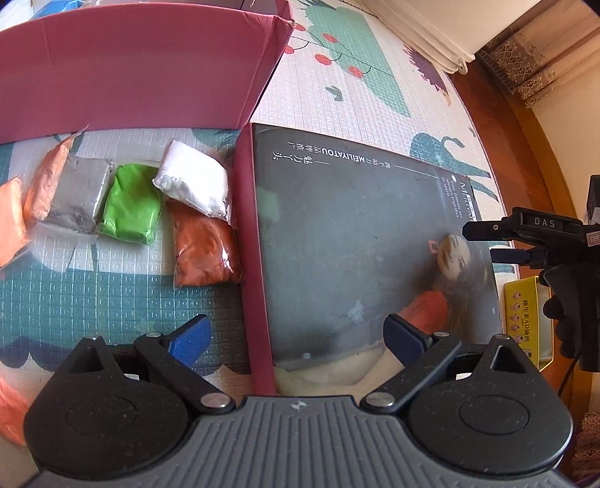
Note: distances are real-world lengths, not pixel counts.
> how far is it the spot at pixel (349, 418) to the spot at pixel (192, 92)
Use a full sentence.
The distance from the spot at pixel (349, 418) to the spot at pixel (192, 92) is 7.8 in.
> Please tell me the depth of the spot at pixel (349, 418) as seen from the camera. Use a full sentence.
Relative to the camera, the spot at pixel (349, 418) sits at a depth of 2.1 in.
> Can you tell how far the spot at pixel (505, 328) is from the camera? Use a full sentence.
Judging by eye, the spot at pixel (505, 328) is 12.8 in from the camera.
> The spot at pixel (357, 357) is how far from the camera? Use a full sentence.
The distance between the camera and the spot at pixel (357, 357) comes out to 6.7 in.
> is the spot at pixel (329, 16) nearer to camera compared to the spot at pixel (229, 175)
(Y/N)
N
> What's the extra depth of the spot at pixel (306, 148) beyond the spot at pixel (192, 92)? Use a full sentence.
The front-to-back separation from the spot at pixel (192, 92) back to the spot at pixel (306, 148) is 1.5 in.
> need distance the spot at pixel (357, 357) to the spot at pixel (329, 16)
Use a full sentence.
The spot at pixel (357, 357) and the spot at pixel (329, 16) are 20.0 in apart.
